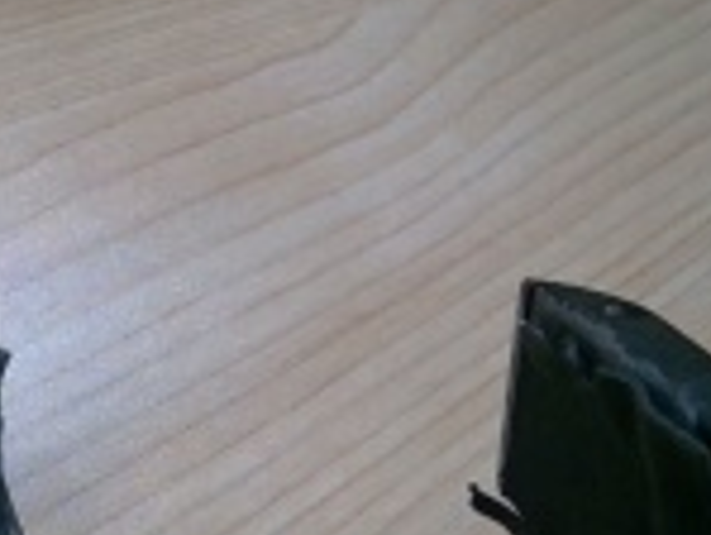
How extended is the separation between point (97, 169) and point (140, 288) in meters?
0.02

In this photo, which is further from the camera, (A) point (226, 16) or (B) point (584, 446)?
(A) point (226, 16)

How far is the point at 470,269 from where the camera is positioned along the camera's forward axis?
0.20 m

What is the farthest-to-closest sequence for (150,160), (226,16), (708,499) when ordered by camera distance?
(226,16) > (150,160) > (708,499)

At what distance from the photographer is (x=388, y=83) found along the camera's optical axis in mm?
205

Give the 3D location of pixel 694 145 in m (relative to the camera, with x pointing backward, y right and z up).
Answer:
(-0.246, 0.072, 0.026)

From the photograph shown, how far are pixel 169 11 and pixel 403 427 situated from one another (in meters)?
0.08

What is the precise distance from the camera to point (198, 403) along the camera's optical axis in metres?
0.15

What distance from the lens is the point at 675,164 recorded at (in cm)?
24.0

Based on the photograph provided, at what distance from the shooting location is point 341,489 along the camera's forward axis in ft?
0.53

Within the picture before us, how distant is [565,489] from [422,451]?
80 millimetres

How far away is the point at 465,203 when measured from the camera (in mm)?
202

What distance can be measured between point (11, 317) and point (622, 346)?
91 mm

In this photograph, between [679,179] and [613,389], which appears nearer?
[613,389]

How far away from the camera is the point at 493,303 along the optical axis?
0.640 feet

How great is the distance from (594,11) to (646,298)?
0.07 m

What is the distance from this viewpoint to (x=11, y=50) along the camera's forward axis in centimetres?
16.5

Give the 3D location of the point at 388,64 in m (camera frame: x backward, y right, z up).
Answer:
(-0.208, 0.005, 0.039)

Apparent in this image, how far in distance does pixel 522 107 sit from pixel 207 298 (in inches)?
3.51

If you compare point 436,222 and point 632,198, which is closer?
point 436,222

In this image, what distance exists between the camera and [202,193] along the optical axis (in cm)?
17.2

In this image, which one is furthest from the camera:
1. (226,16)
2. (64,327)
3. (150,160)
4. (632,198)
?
(632,198)

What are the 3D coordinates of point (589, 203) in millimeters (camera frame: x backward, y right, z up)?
(-220, 45, 12)
